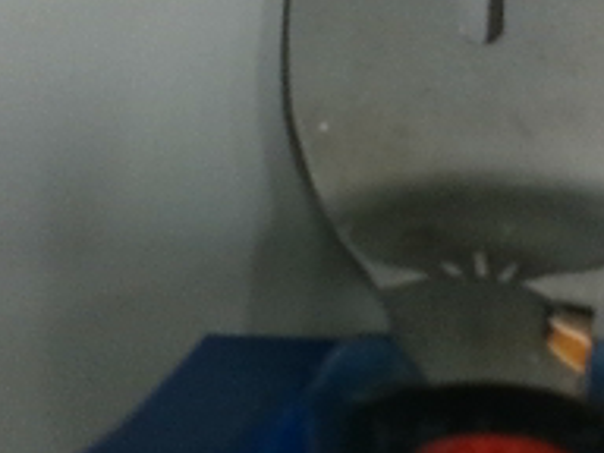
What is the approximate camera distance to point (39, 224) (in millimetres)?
105

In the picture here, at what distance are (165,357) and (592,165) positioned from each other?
4.7 centimetres

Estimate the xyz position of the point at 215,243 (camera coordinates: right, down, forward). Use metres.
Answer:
(-0.009, 0.002, 0.102)

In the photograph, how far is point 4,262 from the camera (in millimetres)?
105

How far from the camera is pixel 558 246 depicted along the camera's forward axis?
8.9 cm

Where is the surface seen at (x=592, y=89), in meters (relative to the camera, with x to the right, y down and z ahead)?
(0.029, -0.014, 0.096)

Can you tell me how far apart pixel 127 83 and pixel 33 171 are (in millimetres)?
14

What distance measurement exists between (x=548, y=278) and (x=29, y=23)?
6.5cm

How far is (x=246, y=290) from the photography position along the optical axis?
10.1cm

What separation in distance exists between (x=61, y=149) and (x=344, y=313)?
1.43 inches

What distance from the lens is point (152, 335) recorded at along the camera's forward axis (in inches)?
3.99

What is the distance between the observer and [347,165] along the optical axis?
0.316 ft

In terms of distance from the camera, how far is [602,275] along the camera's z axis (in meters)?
0.088

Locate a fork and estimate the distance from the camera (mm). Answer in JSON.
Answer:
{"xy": [482, 64], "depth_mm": 98}

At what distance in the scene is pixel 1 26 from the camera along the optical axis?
0.365ft
